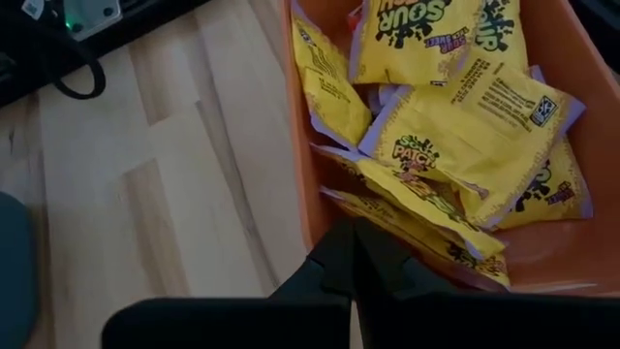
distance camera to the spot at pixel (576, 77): 15.1 centimeters
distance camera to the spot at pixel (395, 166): 14.9 centimeters
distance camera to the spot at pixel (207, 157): 22.5 centimeters
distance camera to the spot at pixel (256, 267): 19.1 centimeters
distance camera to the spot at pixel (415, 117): 15.2 centimeters
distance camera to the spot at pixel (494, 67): 15.0 centimeters
